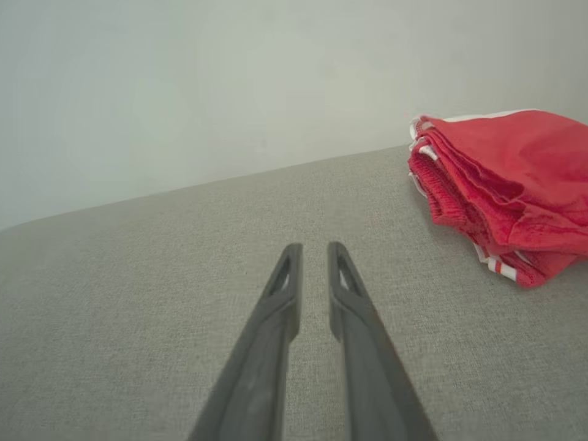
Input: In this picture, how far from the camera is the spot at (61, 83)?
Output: 0.611 m.
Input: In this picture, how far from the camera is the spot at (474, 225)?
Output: 0.207 m.
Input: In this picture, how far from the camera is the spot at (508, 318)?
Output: 0.173 m.
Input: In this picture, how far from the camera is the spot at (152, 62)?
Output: 0.581 m.
